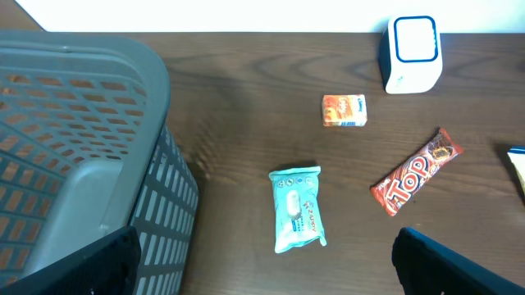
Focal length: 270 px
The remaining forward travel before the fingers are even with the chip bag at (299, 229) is 228 mm.
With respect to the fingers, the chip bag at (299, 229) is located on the right.
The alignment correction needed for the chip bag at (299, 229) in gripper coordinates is 53 mm to the right and 209 mm down.
